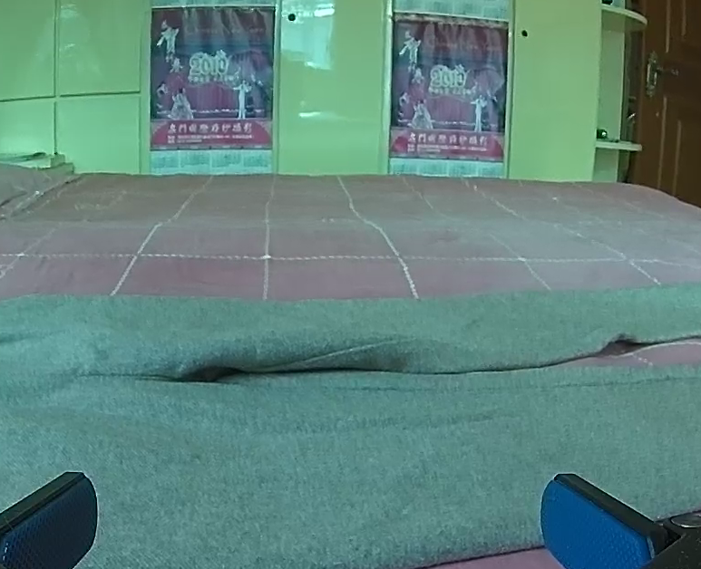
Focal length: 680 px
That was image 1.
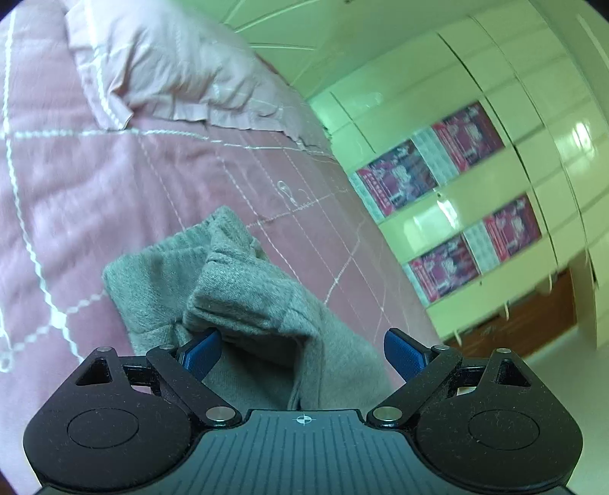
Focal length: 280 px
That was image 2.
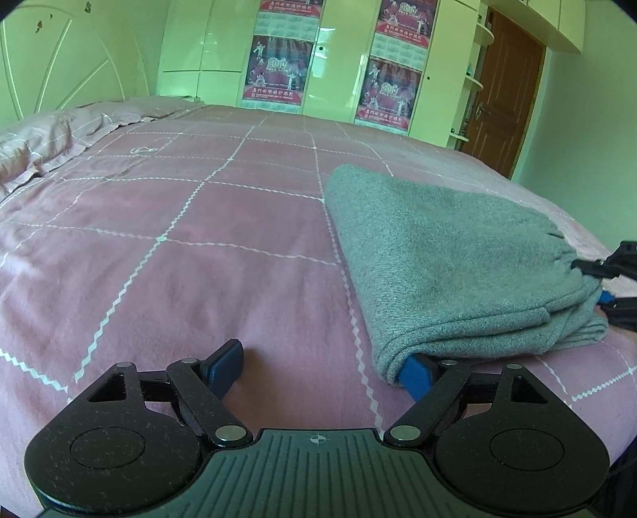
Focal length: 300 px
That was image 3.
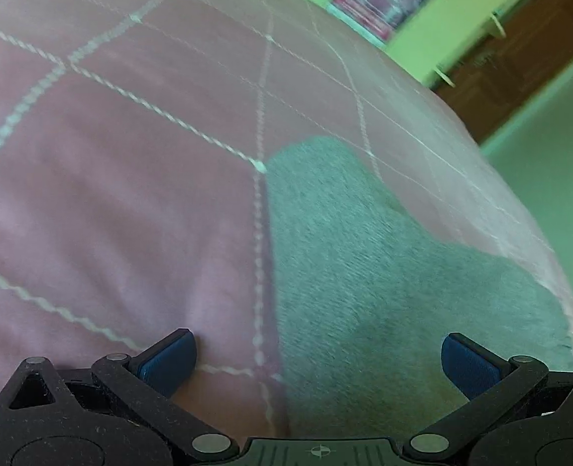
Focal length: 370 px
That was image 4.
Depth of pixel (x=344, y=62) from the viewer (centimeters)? 60.3 cm.
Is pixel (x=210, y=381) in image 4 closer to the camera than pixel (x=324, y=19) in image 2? Yep.
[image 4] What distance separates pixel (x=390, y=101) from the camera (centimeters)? 61.0 cm.
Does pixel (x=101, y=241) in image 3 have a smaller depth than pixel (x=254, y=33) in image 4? Yep.
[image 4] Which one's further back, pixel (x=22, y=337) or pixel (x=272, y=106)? Pixel (x=272, y=106).
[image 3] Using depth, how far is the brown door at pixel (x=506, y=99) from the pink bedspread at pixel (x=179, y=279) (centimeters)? 311.7 cm.
